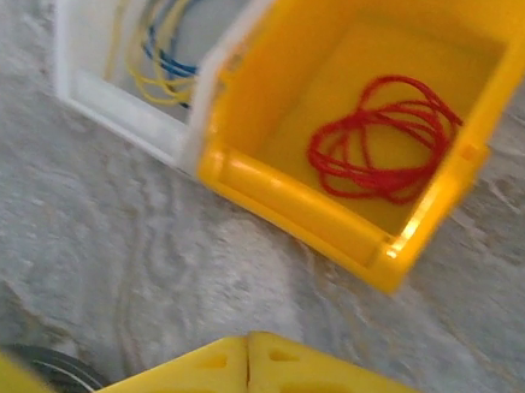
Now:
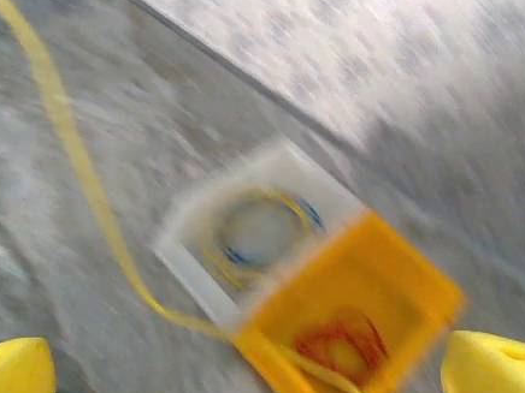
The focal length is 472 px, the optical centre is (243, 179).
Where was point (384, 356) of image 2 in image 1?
[455, 124]
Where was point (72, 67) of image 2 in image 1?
out of view
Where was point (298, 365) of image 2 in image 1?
[315, 185]
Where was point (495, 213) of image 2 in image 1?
out of view
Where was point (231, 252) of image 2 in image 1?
[170, 62]
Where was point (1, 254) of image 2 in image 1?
out of view
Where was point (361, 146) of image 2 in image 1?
out of view
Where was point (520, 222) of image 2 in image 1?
out of view
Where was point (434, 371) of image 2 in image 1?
out of view
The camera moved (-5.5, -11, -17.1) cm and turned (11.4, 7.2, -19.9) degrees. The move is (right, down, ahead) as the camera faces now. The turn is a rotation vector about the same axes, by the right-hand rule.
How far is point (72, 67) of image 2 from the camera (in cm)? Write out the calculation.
In image 1: out of view, so can't triangulate
Depth by eye: about 66.5 cm
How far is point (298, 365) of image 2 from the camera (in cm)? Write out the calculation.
In image 1: (315, 185)
Lens distortion: small
Without the rotation = (315, 185) rotated by (-11.4, -7.2, 19.9) degrees = (234, 293)
Shift in y = 293 - 365 = -72 px
Pixels from centre = 293 - 179 = 114 px
Depth = (focal length * move down - pixels from centre * move ahead) / shift = (472 * (-11) - 114 * (-17.1)) / (-72) = (-5192 - (-1949.4)) / (-72) = -3242.6 / (-72) = 45.0 cm
